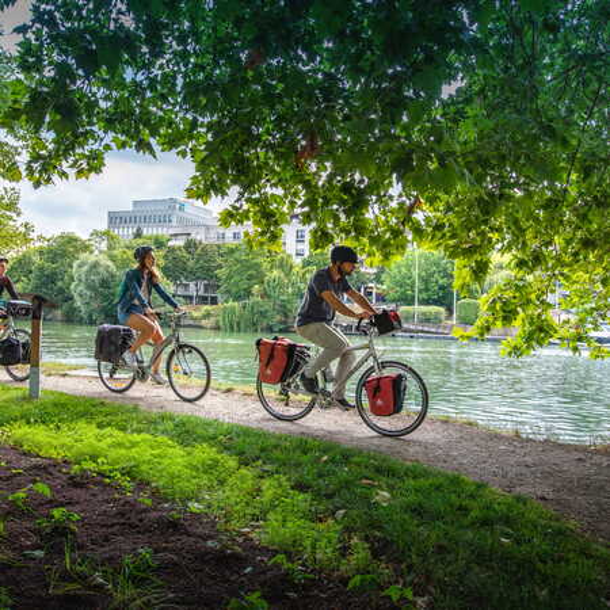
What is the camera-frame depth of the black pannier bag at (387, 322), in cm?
677.0
